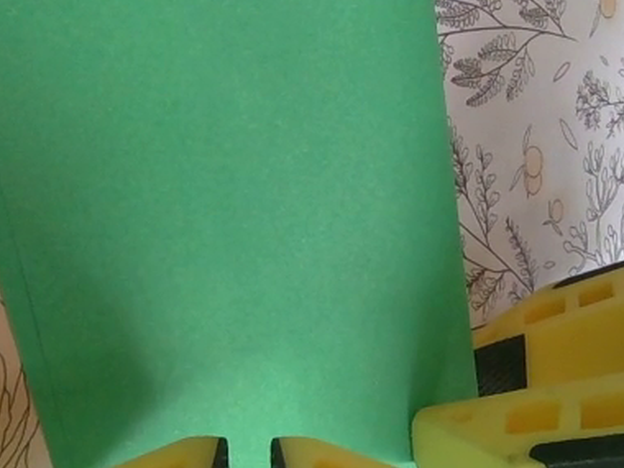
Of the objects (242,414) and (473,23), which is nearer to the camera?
(242,414)

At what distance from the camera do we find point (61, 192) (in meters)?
0.090

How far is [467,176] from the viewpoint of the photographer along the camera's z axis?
0.162 m

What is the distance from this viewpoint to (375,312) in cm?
13.4

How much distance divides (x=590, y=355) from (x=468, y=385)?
0.089 feet

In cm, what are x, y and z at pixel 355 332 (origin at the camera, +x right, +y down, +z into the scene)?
(0.9, 2.0, 13.2)

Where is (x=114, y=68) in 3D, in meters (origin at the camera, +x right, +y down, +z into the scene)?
(-0.030, -0.025, 0.094)

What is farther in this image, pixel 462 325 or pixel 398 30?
pixel 462 325

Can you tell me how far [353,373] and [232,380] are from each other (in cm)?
2.9

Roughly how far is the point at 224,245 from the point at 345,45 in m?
0.045

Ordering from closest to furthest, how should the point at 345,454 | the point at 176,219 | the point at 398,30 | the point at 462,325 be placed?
1. the point at 345,454
2. the point at 176,219
3. the point at 398,30
4. the point at 462,325

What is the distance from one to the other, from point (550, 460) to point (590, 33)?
0.475 feet

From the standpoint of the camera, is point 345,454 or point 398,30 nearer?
point 345,454

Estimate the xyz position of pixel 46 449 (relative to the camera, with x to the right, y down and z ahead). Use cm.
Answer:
(-3.9, 3.2, 9.1)

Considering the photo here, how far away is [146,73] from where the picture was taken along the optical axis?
3.86 inches

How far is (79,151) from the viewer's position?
0.091 m

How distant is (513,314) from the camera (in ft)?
0.543

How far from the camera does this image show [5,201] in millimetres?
84

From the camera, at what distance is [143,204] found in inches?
3.91

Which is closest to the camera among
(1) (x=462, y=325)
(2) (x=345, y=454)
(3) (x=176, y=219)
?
(2) (x=345, y=454)

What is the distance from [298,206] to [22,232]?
0.168 ft

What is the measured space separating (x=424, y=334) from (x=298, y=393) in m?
0.034

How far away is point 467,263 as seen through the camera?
0.540ft
